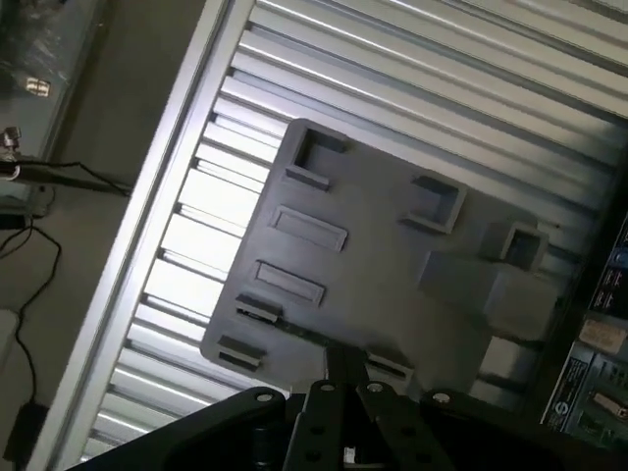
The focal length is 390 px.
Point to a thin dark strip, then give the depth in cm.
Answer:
(294, 333), 29.9 cm

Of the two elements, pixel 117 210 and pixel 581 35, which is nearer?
pixel 581 35

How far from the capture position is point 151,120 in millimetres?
1146

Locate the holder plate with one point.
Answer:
[392, 265]

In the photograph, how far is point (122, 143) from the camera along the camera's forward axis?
1.150m

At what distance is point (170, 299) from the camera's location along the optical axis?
0.316 metres

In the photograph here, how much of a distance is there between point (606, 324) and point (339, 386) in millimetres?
267

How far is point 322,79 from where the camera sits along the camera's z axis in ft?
1.035

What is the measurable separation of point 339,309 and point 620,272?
0.213 metres

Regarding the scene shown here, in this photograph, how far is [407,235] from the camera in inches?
12.15

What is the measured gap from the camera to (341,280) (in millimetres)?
308

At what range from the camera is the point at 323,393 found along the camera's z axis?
104mm

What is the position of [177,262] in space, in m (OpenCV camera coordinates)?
(-0.112, 0.019, 0.318)

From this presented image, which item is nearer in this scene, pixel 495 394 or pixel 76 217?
pixel 495 394

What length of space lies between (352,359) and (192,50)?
288 mm

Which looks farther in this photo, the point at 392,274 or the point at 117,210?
the point at 117,210

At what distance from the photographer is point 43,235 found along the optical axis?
46.71 inches

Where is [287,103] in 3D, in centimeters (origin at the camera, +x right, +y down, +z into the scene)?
(-2.1, -11.1, 31.5)

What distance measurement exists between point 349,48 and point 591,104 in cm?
20.4
